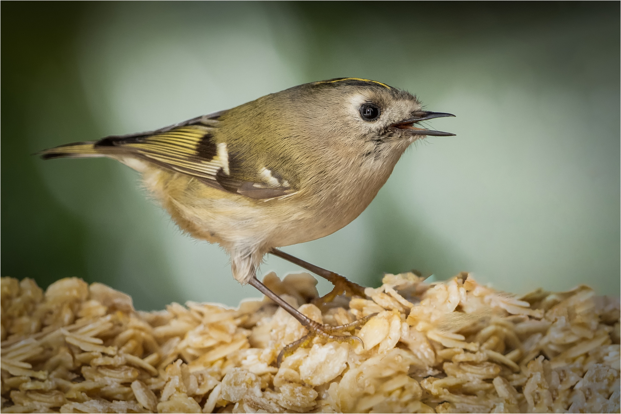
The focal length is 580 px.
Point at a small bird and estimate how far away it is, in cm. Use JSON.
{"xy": [275, 171], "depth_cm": 12.0}
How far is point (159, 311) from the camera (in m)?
0.140
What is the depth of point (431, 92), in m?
0.119
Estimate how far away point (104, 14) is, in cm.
12.7
